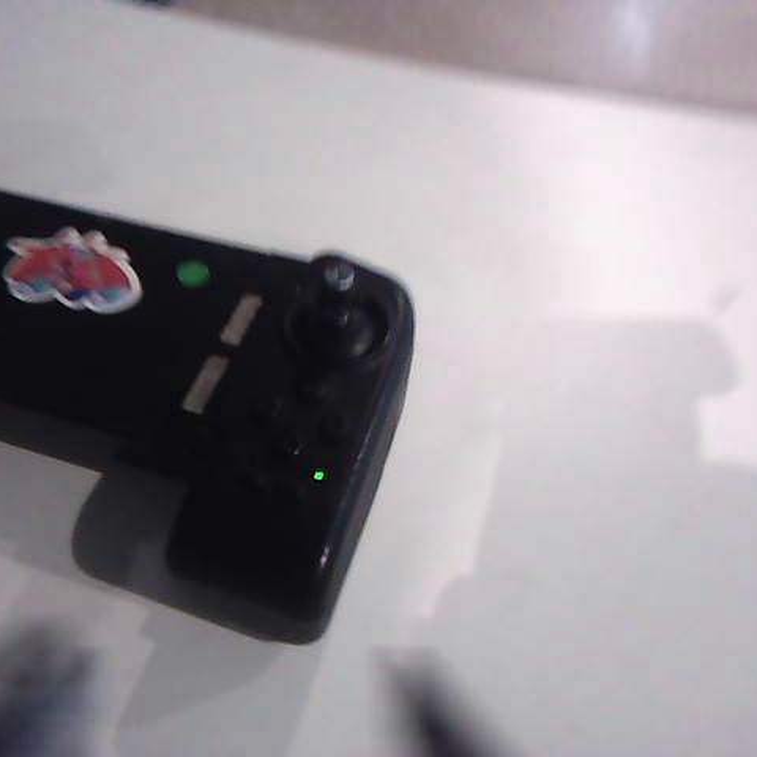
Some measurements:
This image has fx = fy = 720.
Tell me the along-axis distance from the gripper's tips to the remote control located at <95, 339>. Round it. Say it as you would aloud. five inches
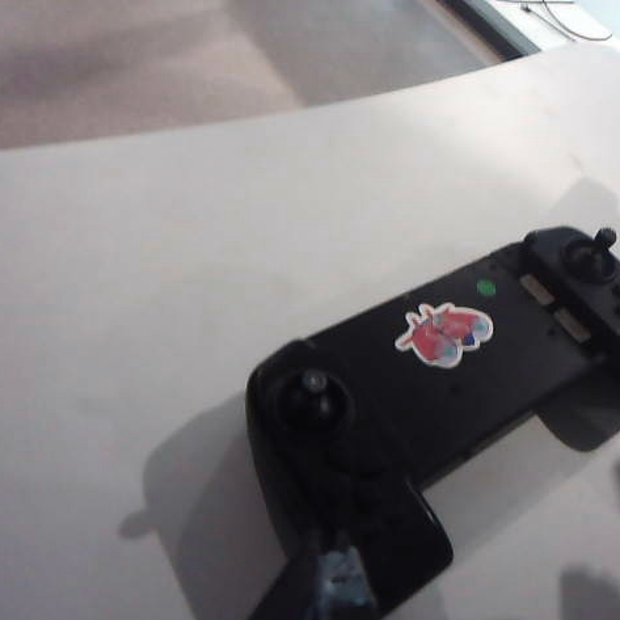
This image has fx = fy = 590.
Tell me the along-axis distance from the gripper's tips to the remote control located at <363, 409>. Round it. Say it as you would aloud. five inches
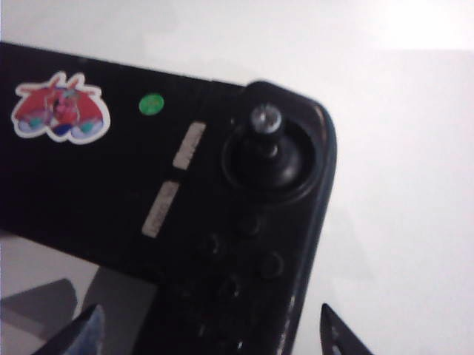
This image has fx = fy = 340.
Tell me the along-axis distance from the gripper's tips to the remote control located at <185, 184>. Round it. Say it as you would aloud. one inch
